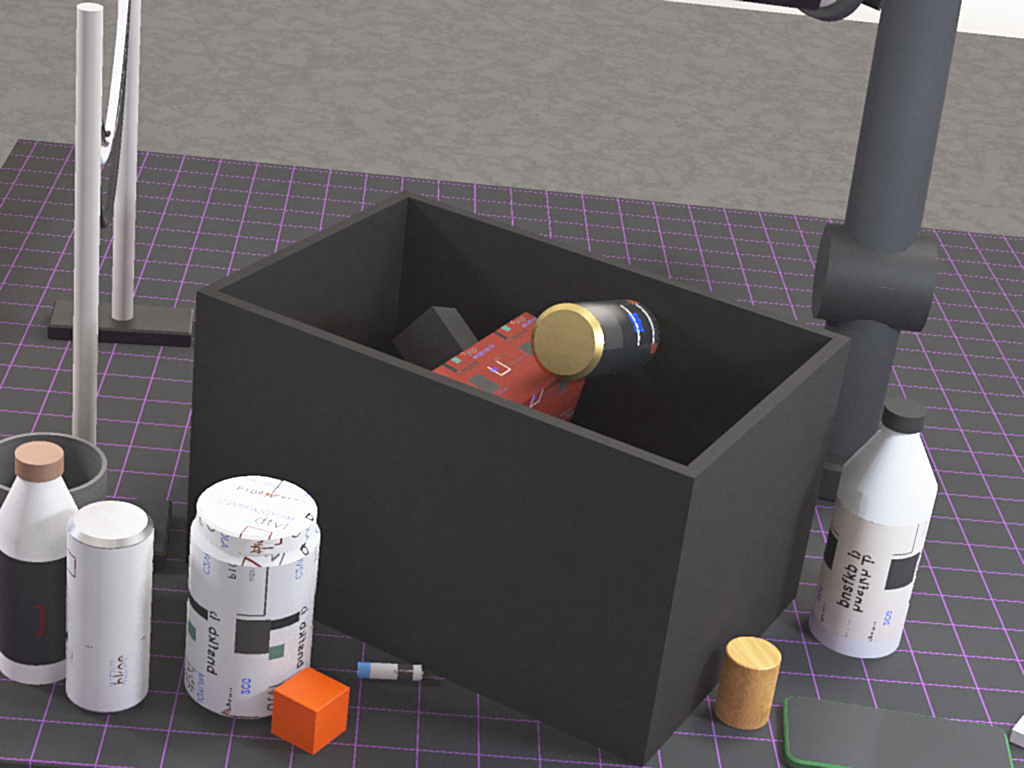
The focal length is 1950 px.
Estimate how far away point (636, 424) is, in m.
1.49
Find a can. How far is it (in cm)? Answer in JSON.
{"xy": [108, 606], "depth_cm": 121.9}
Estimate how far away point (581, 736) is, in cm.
129.3
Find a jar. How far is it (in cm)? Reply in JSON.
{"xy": [250, 594], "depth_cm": 122.2}
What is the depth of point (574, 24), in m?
5.46
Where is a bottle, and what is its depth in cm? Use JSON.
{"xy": [876, 538], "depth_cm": 137.2}
